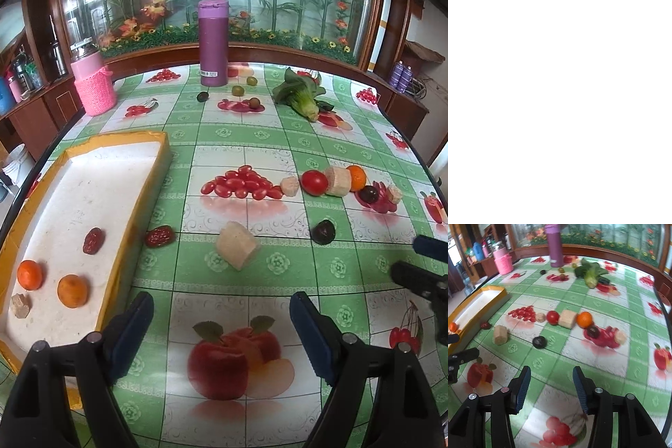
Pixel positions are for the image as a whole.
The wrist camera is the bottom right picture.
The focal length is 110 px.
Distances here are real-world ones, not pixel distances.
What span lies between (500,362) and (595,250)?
1220 millimetres

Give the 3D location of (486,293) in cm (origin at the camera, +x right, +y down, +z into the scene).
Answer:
(-29.1, -17.5, 35.4)

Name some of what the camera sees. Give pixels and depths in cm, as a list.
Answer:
- dark fruit (539, 342): 20.5 cm

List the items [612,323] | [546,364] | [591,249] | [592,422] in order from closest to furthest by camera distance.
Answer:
[592,422]
[546,364]
[612,323]
[591,249]

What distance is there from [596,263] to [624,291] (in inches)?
5.44

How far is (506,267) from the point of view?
0.431m

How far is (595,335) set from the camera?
0.213 meters

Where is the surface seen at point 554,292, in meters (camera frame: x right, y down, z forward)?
(-0.014, -0.131, 0.319)

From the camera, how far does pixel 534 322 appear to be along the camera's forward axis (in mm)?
255

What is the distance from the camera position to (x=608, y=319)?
25.2 cm

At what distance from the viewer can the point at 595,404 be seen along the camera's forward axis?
0.067 m

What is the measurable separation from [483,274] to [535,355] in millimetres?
2338

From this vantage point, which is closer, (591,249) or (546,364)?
(546,364)

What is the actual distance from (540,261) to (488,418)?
0.681 meters

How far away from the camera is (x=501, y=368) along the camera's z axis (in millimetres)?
191

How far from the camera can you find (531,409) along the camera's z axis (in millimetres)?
149

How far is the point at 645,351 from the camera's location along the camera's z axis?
7.79 inches

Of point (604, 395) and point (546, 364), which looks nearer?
point (604, 395)
